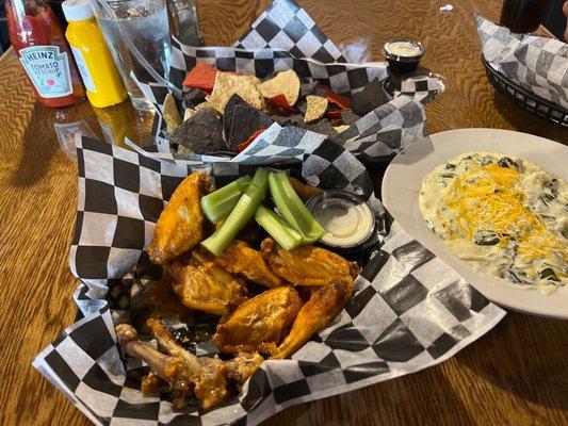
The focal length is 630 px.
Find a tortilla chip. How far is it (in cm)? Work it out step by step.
Pixel: (200, 133)
Edge pixels: (168, 135), (222, 132)
Size in the image = √((222 − 168)² + (135 − 132)²) = 54 px
Actual size ≈ 5.3 cm
Depth = focal length × actual size / size in the image = 630 × 5.3 / 54 = 61.8 cm
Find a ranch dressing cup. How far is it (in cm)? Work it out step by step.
Pixel: (343, 222)
Edge pixels: (320, 193), (366, 248)
Size in the image = √((366 − 320)² + (248 − 193)²) = 72 px
Actual size ≈ 6.3 cm
Depth = focal length × actual size / size in the image = 630 × 6.3 / 72 = 55.1 cm
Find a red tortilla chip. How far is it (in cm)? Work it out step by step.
Pixel: (201, 77)
Edge pixels: (183, 83), (216, 71)
Size in the image = √((216 − 183)² + (83 − 71)²) = 35 px
Actual size ≈ 4.1 cm
Depth = focal length × actual size / size in the image = 630 × 4.1 / 35 = 73.8 cm
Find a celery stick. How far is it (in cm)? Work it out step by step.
Pixel: (239, 213)
Edge pixels: (212, 252), (268, 171)
Size in the image = √((268 − 212)² + (252 − 171)²) = 98 px
Actual size ≈ 8.5 cm
Depth = focal length × actual size / size in the image = 630 × 8.5 / 98 = 54.6 cm
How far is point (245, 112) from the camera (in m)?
0.63
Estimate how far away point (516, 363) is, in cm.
50.1
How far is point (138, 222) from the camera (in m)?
0.54
